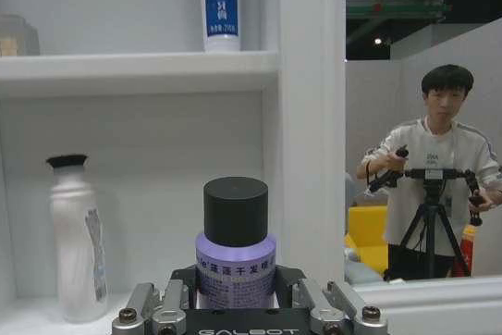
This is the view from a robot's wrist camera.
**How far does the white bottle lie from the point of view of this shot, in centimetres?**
31.5 centimeters.

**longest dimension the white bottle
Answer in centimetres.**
14.6 centimeters.

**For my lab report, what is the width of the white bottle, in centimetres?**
4.0 centimeters.

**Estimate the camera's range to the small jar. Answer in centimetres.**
30.1 centimeters.

